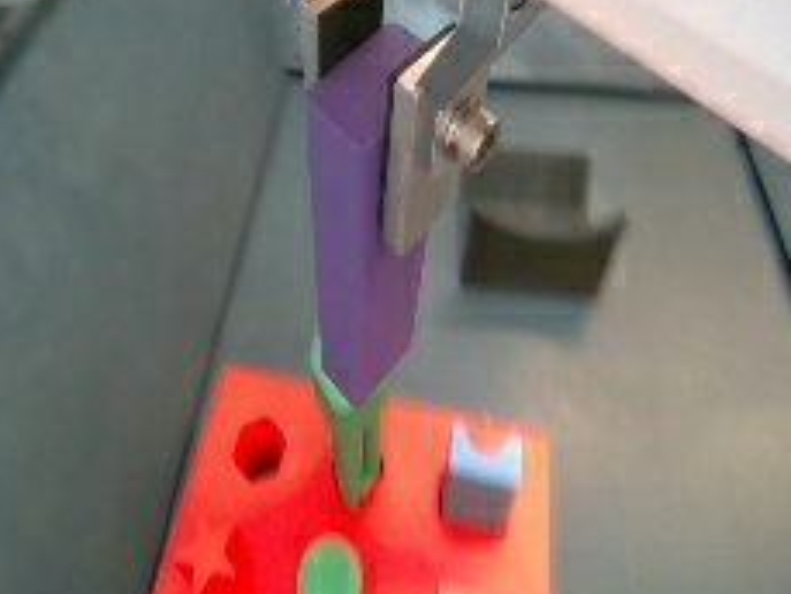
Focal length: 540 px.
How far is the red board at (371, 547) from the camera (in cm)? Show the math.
Real span ≈ 23.4 cm
Opposite edges: (167, 547), (547, 547)
Apparent span = 547 - 167 = 380 px
Distance = focal length · real span / apparent span = 540 · 23.4 / 380 = 33.3 cm
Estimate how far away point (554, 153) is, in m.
0.511
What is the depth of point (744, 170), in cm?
53.9
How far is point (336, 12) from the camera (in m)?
0.133
